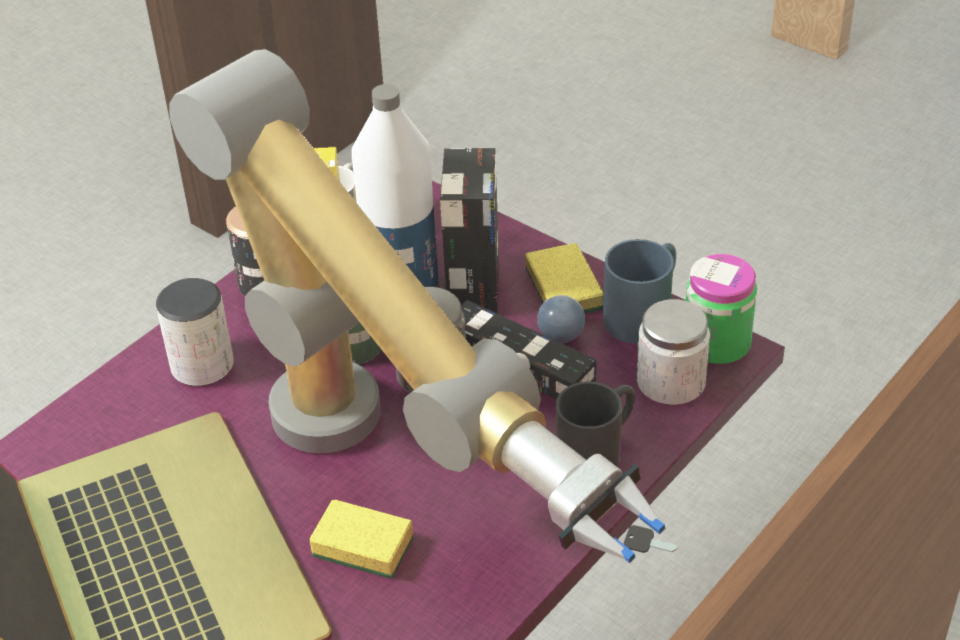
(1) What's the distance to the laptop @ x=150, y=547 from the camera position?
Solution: Roughly 162 cm from the viewpoint.
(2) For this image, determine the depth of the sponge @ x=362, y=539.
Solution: The sponge @ x=362, y=539 sits about 160 cm away.
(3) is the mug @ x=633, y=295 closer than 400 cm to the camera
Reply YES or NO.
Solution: YES
